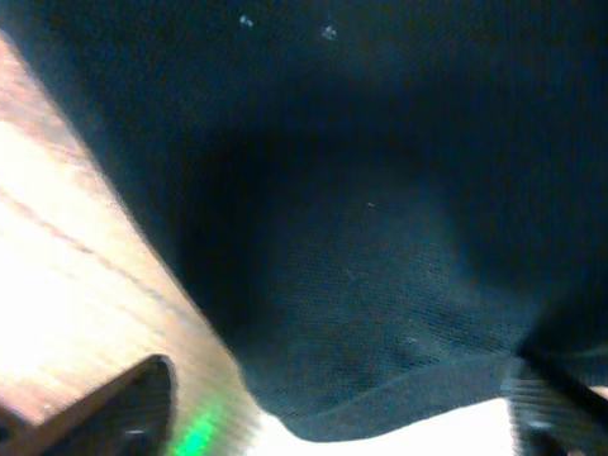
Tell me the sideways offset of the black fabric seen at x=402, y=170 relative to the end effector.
1.5 cm right
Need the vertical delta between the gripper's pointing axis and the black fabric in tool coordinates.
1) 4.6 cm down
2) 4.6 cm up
2
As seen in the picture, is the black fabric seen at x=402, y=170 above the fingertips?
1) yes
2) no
1
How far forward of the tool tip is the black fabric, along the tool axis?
1.0 cm
